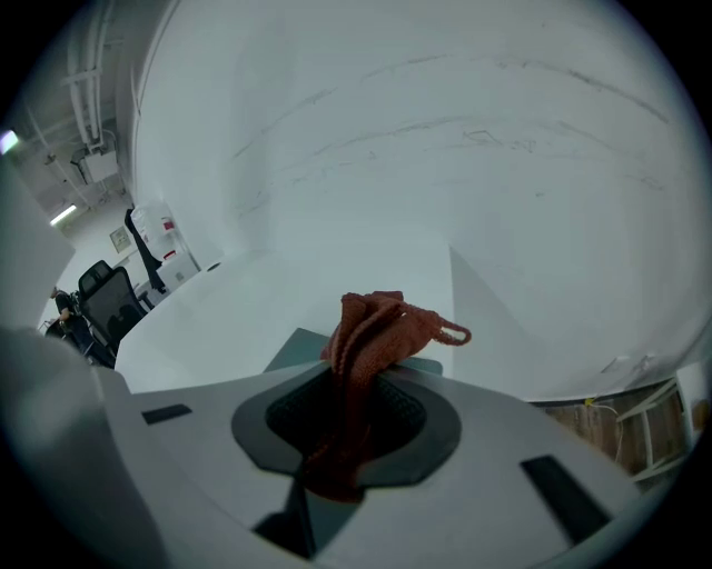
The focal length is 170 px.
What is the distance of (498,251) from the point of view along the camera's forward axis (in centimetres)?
24.9

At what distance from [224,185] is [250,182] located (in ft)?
0.53

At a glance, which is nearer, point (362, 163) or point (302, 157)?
point (362, 163)

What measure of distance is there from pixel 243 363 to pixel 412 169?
0.37 meters

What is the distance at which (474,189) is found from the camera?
21.6cm

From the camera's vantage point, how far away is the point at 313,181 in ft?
1.06

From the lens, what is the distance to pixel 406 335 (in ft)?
0.29

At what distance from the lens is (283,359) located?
15.2cm

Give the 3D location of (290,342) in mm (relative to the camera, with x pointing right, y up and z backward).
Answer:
(-69, -67, -168)

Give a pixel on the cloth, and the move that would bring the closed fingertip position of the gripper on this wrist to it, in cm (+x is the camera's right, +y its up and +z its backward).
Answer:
[374, 340], offset (1.7, 1.9, 1.6)

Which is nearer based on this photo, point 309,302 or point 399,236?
point 309,302

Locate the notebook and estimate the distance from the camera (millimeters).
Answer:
[295,351], 157 millimeters

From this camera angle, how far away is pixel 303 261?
0.36 m

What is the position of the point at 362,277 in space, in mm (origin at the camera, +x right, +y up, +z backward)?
(10, 5, -258)

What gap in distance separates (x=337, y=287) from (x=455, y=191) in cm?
24.5

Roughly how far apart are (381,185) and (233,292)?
1.258 ft

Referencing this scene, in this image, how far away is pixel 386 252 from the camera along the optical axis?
0.30 metres

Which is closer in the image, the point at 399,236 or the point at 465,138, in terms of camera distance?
the point at 465,138

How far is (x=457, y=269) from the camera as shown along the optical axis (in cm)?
29.1
